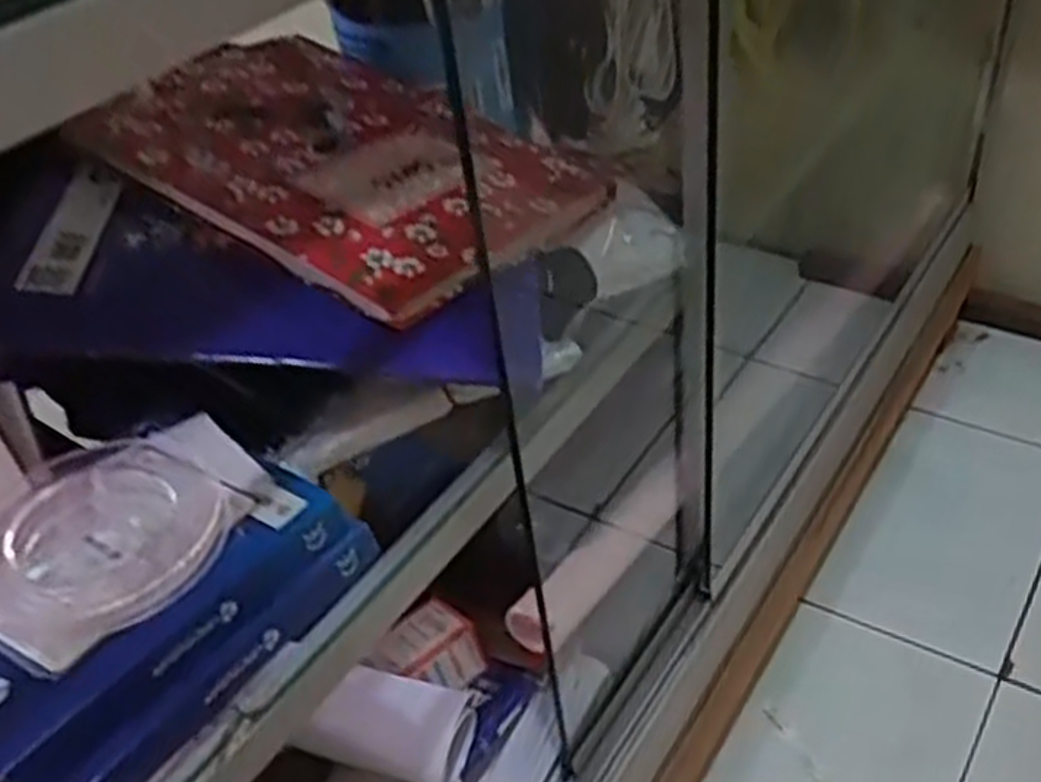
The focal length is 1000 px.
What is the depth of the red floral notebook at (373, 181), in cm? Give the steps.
Edges: (65, 127), (615, 191)
True size ≈ 25.4 cm
Size in the image = √((615 - 65)² + (191 - 127)²) = 554 px
Depth = focal length × true size / size in the image = 1000 × 25.4 / 554 = 45.8 cm
